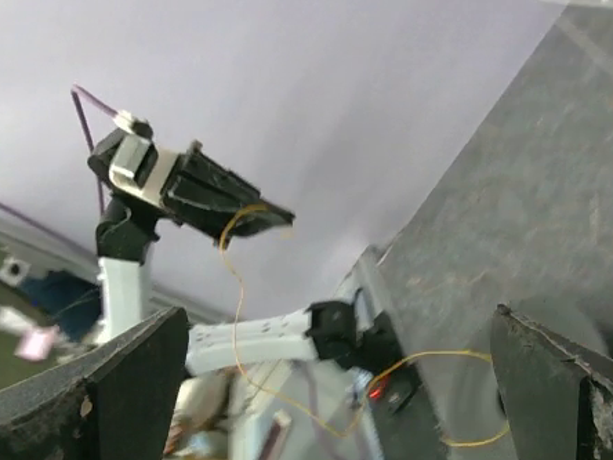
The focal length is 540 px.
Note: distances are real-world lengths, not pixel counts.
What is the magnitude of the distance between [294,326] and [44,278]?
55.0 cm

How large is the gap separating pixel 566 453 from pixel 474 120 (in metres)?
0.935

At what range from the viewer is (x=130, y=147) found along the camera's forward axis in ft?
1.689

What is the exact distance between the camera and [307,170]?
3.349ft

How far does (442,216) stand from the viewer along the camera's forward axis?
0.897 m

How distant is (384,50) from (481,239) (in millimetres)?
379

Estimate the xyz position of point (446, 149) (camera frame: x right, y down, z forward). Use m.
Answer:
(0.269, -0.153, 1.026)

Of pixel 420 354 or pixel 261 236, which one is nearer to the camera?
pixel 420 354

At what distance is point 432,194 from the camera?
0.959 meters

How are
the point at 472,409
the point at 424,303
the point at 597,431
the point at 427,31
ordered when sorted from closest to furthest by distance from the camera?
the point at 597,431 < the point at 472,409 < the point at 424,303 < the point at 427,31

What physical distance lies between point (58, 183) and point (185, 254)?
25.8cm

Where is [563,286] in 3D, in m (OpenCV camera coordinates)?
(0.295, 0.065, 0.595)

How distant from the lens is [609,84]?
2.229ft

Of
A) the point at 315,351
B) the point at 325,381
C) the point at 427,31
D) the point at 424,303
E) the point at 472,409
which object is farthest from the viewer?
the point at 325,381

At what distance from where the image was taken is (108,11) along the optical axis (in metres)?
0.864

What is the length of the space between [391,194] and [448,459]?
21.81 inches

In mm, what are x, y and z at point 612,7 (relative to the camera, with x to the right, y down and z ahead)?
(433, -315, 744)

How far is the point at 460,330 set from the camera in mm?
721

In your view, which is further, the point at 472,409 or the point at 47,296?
the point at 47,296

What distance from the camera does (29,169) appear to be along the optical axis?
968 millimetres

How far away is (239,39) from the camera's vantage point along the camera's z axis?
902 mm

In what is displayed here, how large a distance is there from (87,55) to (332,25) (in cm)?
39.5

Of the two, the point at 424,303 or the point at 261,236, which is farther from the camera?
the point at 261,236
